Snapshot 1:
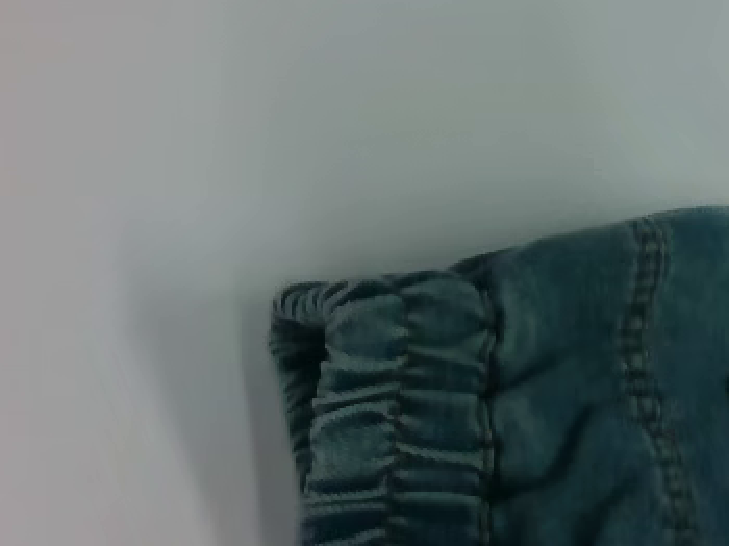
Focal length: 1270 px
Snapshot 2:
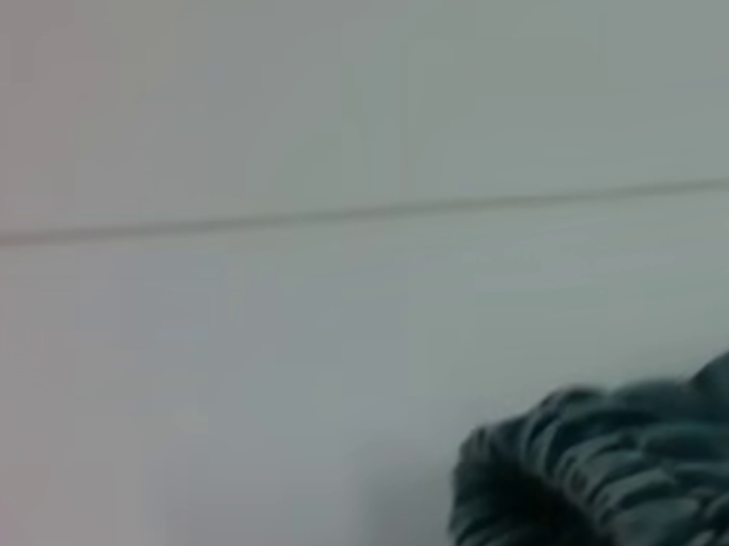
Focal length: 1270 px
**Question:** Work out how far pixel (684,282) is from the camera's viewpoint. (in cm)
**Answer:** From where the picture was taken, pixel (684,282) is about 35 cm away.

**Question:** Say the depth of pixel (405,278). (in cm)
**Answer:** Looking through the camera, pixel (405,278) is about 33 cm away.

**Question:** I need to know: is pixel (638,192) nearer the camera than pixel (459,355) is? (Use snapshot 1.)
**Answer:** Nope

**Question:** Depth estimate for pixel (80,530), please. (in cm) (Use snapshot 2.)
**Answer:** Pixel (80,530) is at a depth of 26 cm.

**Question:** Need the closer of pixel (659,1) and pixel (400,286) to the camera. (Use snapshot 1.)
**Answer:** Comparing pixel (659,1) with pixel (400,286), the nearer to the camera is pixel (400,286).

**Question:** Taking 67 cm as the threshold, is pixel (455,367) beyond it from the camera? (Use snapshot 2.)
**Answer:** Nope

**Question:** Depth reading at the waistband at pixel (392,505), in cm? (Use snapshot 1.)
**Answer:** Along the camera's viewing axis, the waistband at pixel (392,505) is 27 cm out.

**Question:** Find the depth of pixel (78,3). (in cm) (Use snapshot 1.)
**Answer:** The depth of pixel (78,3) is 30 cm.

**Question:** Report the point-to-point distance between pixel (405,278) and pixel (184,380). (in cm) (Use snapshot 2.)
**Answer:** From pixel (405,278) to pixel (184,380) it is 7 cm.

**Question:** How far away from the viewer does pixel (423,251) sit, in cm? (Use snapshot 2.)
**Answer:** The z-distance from the camera to pixel (423,251) is 34 cm.

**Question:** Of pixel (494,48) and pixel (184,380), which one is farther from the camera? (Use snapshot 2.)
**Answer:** Comparing how far pixel (184,380) and pixel (494,48) are from the camera, the farther is pixel (494,48).

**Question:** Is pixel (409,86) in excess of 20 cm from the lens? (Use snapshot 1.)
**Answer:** Yep

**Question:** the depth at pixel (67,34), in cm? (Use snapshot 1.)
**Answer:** The scene depth at pixel (67,34) is 30 cm.

